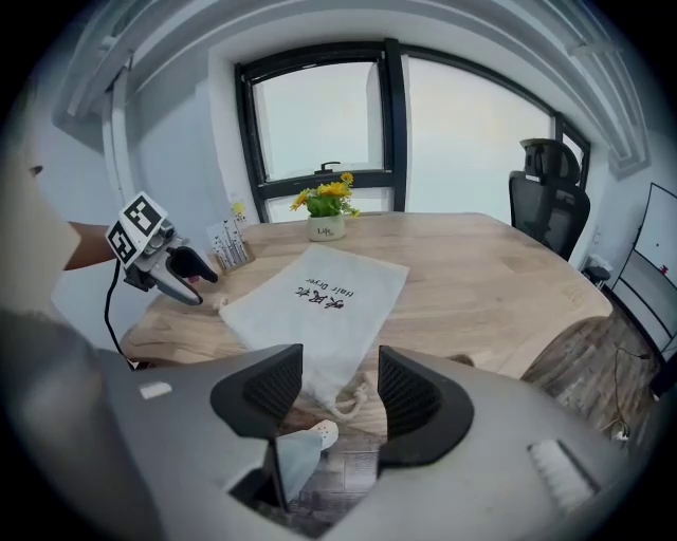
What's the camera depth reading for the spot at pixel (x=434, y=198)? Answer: It's about 937 mm away.
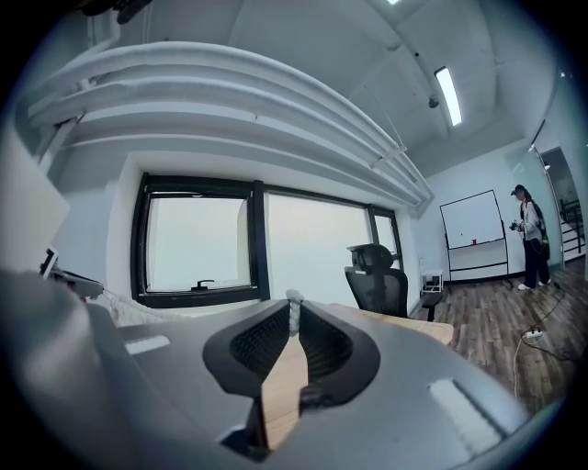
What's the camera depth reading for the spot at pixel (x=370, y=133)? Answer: It's about 883 mm away.
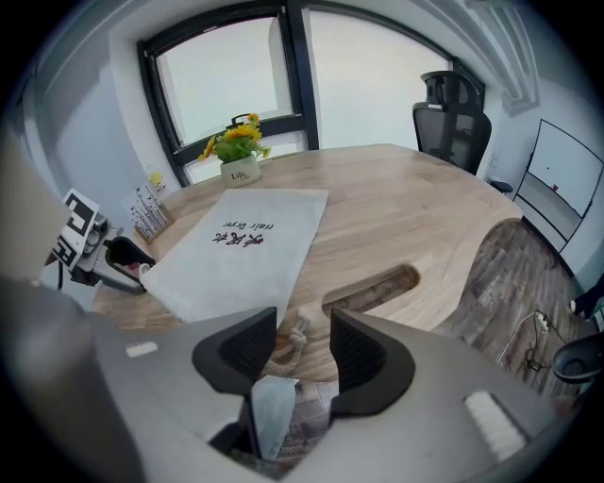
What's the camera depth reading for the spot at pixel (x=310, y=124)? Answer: It's about 732 mm away.
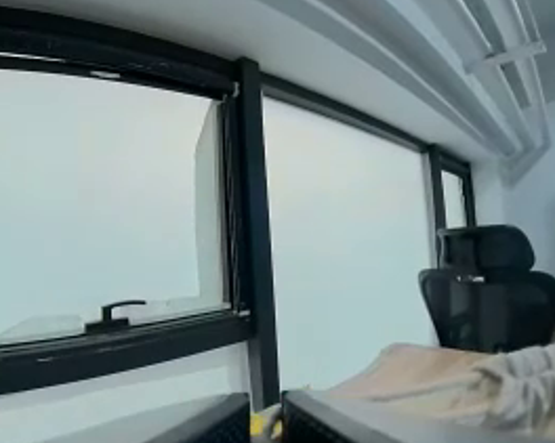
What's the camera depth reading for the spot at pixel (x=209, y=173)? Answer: It's about 1000 mm away.
